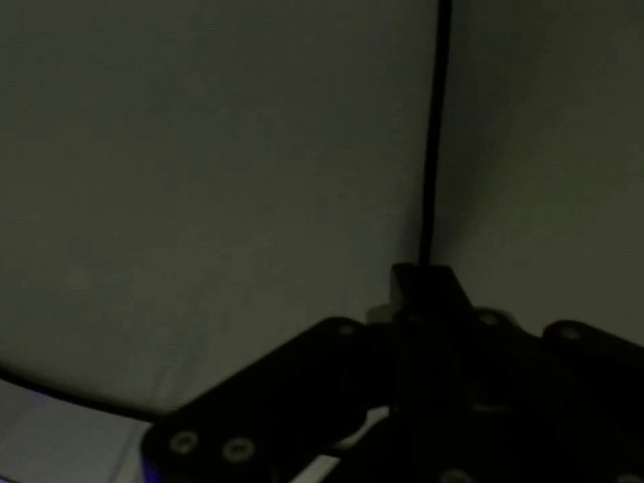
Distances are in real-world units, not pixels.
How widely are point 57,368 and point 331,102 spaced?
6.12 inches

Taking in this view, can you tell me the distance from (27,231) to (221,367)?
8.6cm

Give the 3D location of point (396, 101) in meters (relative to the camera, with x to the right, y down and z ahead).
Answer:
(0.023, -0.043, 0.149)

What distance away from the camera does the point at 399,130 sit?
153 mm

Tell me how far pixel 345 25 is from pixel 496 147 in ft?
0.20

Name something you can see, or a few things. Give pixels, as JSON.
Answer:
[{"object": "cable", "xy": [436, 133]}]

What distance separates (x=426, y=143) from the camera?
0.15 m

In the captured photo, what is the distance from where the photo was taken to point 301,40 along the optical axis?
142 millimetres

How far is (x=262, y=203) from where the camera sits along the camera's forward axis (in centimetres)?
16.7

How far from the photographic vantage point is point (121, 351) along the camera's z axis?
0.654ft

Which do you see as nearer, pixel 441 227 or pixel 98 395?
pixel 441 227

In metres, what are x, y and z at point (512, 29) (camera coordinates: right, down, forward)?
(0.054, -0.061, 0.139)

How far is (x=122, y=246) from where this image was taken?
0.578ft

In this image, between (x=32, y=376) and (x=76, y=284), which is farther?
(x=32, y=376)

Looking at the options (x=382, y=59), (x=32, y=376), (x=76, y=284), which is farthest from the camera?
(x=32, y=376)

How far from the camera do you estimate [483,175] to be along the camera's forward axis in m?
0.16

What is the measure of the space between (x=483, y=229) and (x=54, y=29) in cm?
14.5

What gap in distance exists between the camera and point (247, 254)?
17.6cm
